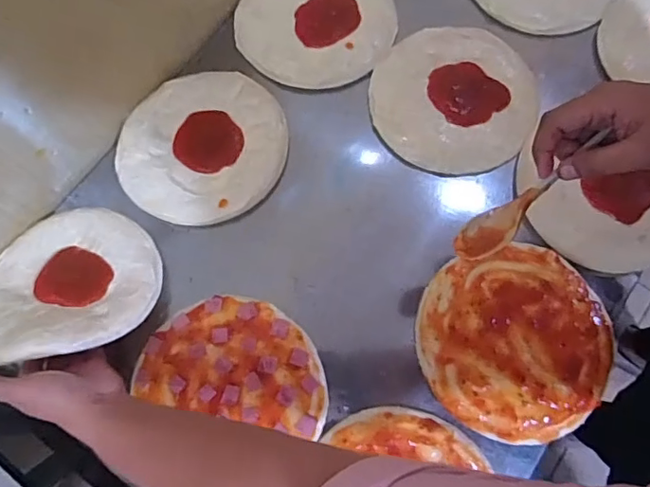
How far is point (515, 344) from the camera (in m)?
0.543
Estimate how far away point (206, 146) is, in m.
0.619
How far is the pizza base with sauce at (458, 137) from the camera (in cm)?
63.6
